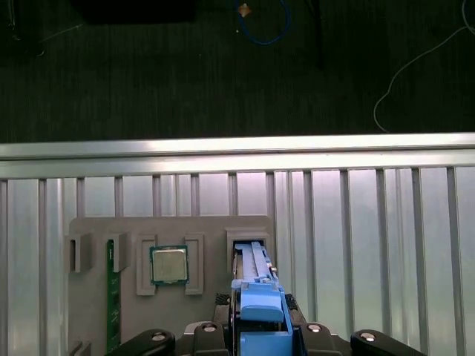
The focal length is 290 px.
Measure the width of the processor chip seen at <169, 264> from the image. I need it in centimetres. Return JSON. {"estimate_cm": 3.6}
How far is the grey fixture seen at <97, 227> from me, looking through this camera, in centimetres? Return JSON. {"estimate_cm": 29.4}
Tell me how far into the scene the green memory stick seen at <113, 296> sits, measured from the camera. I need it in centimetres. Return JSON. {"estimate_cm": 27.8}
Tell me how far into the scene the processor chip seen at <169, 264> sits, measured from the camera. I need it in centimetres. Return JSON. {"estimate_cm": 28.3}
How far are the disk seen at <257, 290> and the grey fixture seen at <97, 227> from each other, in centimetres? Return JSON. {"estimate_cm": 21.7}
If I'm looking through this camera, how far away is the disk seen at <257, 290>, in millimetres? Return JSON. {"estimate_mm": 138}
